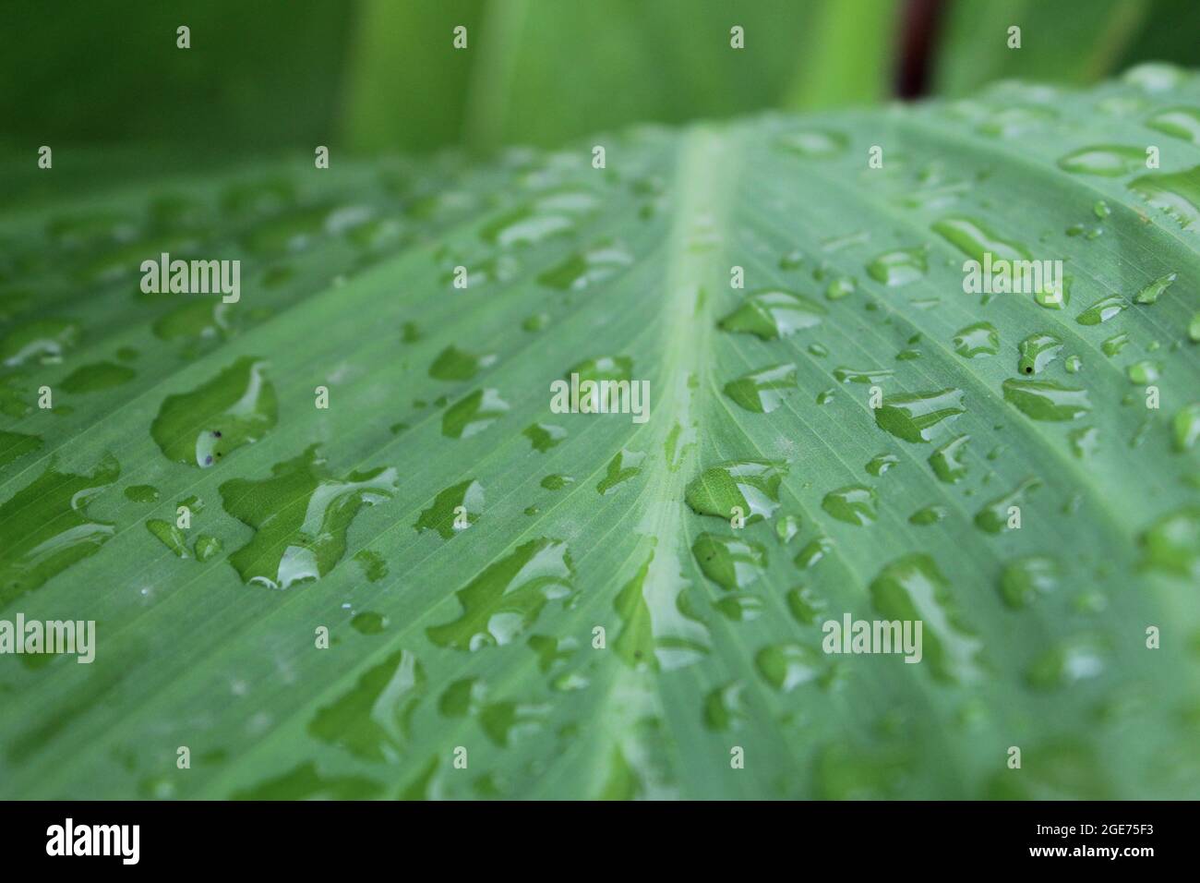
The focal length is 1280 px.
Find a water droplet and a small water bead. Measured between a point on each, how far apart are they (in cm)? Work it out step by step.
Water droplet: pixel (299, 518), depth: about 7.5 cm
Small water bead: pixel (773, 314), depth: about 8.2 cm
Gap in the image plane: about 3.1 cm
Depth gap = 8.2 - 7.5 = 0.7 cm
Total distance = sqrt(gap in the image plane^2 + depth gap^2) = sqrt(3.1^2 + 0.7^2) = 3.2 cm
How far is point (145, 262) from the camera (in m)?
0.098
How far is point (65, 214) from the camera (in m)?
0.108
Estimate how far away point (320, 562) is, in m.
0.072
